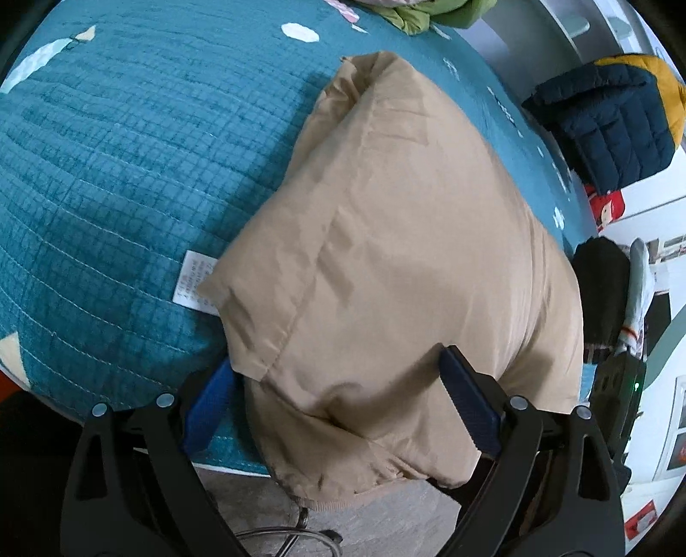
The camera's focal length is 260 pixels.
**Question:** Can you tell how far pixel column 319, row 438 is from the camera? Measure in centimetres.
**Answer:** Roughly 9.2 cm from the viewpoint.

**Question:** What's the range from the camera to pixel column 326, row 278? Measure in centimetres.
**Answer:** It's 9.1 cm away.

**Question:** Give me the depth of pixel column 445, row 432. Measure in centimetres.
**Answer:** It's 10.9 cm away.

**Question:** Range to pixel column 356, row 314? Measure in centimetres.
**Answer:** It's 9.6 cm away.

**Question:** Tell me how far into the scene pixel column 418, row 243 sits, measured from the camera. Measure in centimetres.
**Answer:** Pixel column 418, row 243 sits about 10.6 cm away.

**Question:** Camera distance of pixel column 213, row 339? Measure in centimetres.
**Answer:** It's about 10.3 cm away.

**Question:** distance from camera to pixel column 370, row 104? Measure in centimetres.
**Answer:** About 10.3 cm from the camera.

